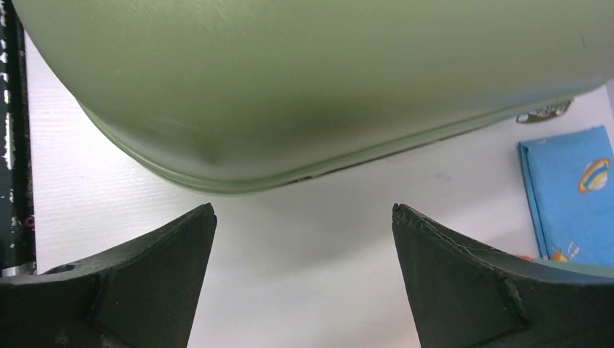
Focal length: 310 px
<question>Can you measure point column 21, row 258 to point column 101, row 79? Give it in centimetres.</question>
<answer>24.7 centimetres</answer>
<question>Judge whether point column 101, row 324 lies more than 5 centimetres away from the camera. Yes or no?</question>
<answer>Yes</answer>
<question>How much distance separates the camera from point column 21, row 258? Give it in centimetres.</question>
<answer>24.7 centimetres</answer>
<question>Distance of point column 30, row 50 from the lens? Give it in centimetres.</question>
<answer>26.9 centimetres</answer>
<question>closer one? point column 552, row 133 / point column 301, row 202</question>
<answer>Point column 301, row 202</answer>
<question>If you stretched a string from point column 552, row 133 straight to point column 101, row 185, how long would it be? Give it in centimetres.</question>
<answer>52.3 centimetres</answer>
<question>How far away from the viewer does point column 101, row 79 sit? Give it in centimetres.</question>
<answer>9.1 centimetres</answer>
